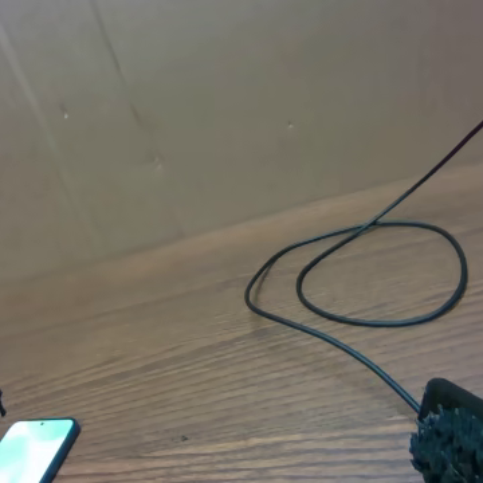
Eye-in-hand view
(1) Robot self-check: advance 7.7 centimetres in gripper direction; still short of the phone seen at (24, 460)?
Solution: Yes
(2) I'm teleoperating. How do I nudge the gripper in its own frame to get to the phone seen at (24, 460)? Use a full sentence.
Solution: Move 5.9 inches to the left, 9.2 inches down and 6.7 inches forward.
